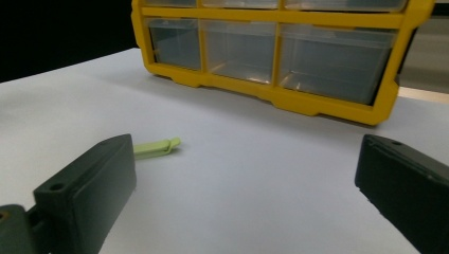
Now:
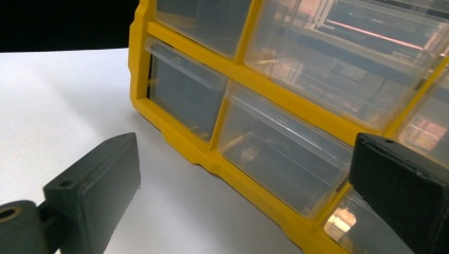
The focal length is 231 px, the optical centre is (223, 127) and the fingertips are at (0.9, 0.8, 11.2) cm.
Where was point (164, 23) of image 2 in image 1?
[151, 4]
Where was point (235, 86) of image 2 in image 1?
[204, 20]
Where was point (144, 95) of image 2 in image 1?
[153, 61]
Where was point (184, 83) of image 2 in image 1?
[175, 39]
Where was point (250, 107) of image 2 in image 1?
[221, 31]
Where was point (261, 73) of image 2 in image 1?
[216, 7]
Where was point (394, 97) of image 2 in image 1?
out of view
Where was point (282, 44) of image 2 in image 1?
out of view
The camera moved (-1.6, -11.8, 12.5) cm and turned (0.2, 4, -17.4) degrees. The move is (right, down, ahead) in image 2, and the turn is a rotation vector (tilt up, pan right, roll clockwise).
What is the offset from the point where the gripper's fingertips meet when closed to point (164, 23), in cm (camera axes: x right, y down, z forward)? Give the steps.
Same point in image 1: (151, 4)
Lens distortion: small
Without the rotation = (151, 4) rotated by (-0.2, -4, 17.4) degrees = (174, -16)
Shift in y = -16 - 23 = -39 px
Pixels from centre = -16 - 127 = -143 px
Depth = (focal length * move down - pixels from centre * move ahead) / shift = (231 * (-11.8) - (-143) * 12.5) / (-39) = (-2725.8 - (-1787.5)) / (-39) = -938.3 / (-39) = 24.1 cm
Right of the camera = (x - centre x) * depth / focal length = (164 - 223) * 24.1 / 231 = -6.2 cm
Down from the camera = (y - centre y) * depth / focal length = (23 - 127) * 24.1 / 231 = -10.9 cm
Offset = (right, down, depth) - fingertips = (-6.2, -10.9, 24.1) - (0.9, 0.8, 11.2) = (-7.1, -11.7, 12.9) cm
Between the fingers? no
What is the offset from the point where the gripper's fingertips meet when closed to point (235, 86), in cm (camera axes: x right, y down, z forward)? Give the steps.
Same point in image 1: (204, 20)
Lens distortion: small
Without the rotation = (204, 20) rotated by (-0.2, -4, 17.4) degrees = (221, 17)
Shift in y = 17 - 86 = -69 px
Pixels from centre = 17 - 127 = -110 px
Depth = (focal length * move down - pixels from centre * move ahead) / shift = (231 * (-11.8) - (-110) * 12.5) / (-69) = (-2725.8 - (-1375)) / (-69) = -1350.8 / (-69) = 19.6 cm
Right of the camera = (x - centre x) * depth / focal length = (235 - 223) * 19.6 / 231 = 1.0 cm
Down from the camera = (y - centre y) * depth / focal length = (86 - 127) * 19.6 / 231 = -3.5 cm
Offset = (right, down, depth) - fingertips = (1.0, -3.5, 19.6) - (0.9, 0.8, 11.2) = (0.1, -4.3, 8.4) cm
Between the fingers? no
